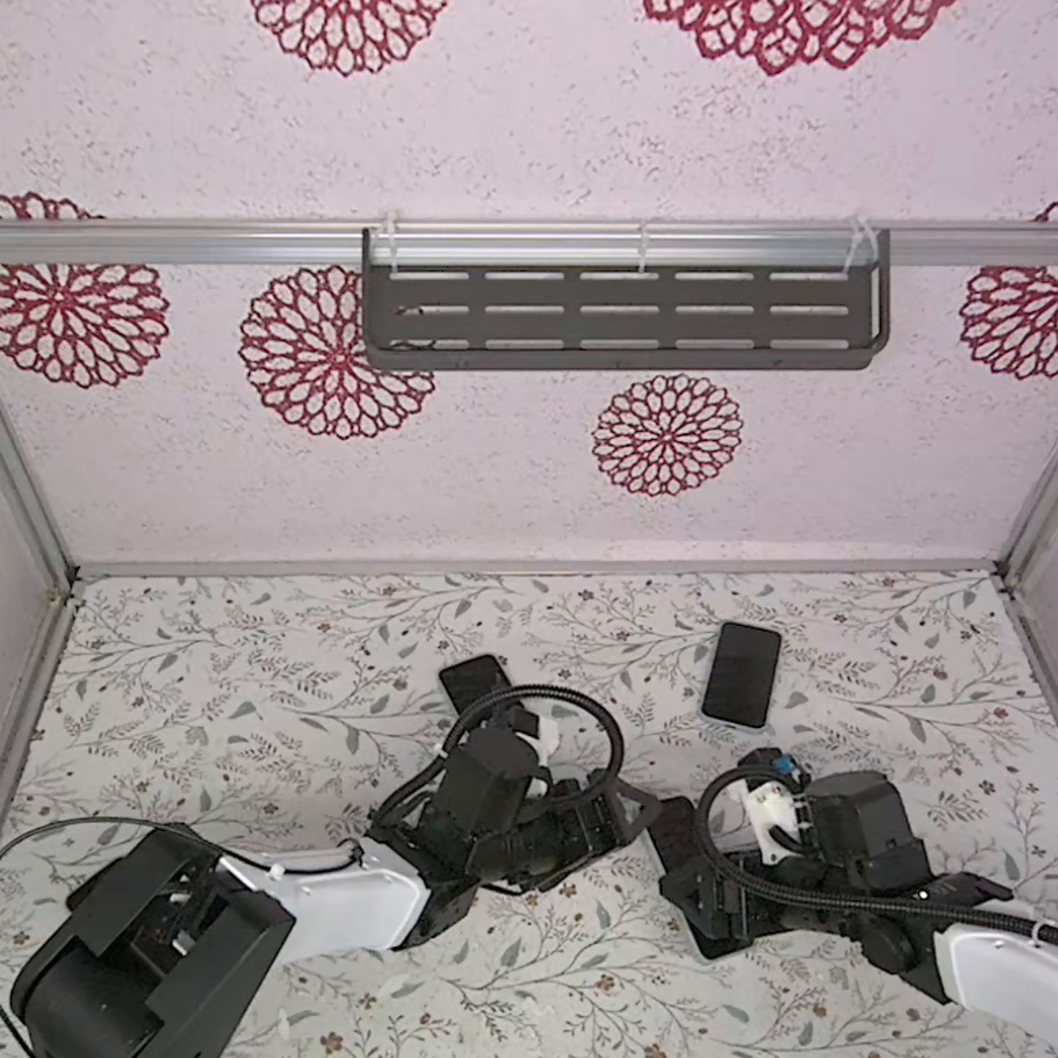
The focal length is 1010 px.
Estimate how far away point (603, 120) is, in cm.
87.5
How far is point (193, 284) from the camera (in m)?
0.99
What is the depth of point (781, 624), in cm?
119.3
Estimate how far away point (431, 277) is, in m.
0.95
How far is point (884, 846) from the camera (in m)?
0.71
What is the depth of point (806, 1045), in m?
0.88
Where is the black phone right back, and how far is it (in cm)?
(740, 685), 114.2 cm
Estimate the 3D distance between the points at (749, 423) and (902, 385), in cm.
16.4
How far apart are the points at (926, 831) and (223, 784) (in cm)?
71.5
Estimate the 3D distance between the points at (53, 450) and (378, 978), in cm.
69.2
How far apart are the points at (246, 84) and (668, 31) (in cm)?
35.2
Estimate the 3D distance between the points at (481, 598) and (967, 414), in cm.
58.4
